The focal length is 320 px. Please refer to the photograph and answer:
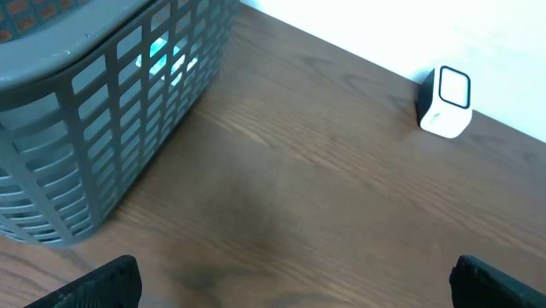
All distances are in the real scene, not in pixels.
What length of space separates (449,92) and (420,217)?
10.26 inches

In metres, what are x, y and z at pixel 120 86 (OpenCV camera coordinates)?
(-0.106, -0.046, 0.232)

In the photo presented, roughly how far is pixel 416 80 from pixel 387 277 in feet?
1.559

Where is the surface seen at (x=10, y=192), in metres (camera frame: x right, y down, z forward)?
(-0.172, 0.025, 0.221)

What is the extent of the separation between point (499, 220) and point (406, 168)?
0.189 meters

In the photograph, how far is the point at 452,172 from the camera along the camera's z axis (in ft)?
1.875

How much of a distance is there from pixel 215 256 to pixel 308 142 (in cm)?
23.3

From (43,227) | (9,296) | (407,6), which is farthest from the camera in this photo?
(407,6)

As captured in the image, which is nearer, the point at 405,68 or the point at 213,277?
the point at 213,277

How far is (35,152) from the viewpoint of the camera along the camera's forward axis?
0.196m

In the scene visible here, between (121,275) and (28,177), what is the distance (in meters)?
0.163

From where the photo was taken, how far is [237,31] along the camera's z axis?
0.643 m

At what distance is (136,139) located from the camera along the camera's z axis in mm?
317

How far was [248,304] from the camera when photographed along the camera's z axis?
35.5 centimetres

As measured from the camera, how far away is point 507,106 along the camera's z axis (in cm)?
68.6

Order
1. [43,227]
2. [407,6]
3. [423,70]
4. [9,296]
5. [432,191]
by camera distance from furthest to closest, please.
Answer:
[423,70] → [407,6] → [432,191] → [9,296] → [43,227]

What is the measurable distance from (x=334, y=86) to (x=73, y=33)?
1.700 feet

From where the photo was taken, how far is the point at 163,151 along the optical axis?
441 millimetres

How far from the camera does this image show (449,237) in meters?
0.483

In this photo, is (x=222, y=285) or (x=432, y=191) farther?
(x=432, y=191)

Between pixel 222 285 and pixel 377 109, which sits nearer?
pixel 222 285

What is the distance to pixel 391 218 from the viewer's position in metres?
0.475

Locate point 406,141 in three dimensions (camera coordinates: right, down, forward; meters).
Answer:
(0.250, -0.023, 0.587)
